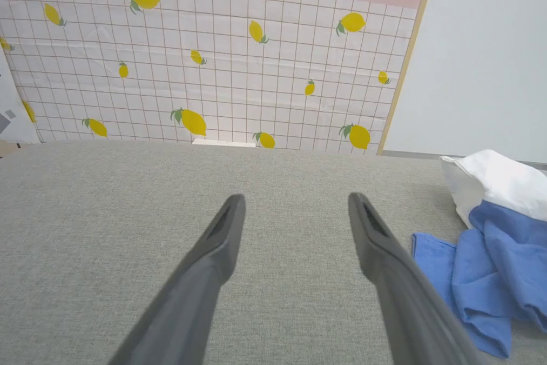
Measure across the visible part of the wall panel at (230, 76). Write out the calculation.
Real size ≈ 126.3 cm
Opposite edges: (12, 76), (403, 76)
Size in the image = 403 - 12 = 391 px
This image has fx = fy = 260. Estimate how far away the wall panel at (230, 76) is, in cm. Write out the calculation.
Distance from the camera = focal length * real size / size in the image = 260 * 126.3 / 391 = 84.0 cm
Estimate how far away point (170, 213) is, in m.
0.272
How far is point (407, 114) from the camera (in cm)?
108.7
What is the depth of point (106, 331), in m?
0.173
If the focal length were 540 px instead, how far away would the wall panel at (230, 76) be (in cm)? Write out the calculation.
Distance from the camera = focal length * real size / size in the image = 540 * 126.3 / 391 = 174.4 cm
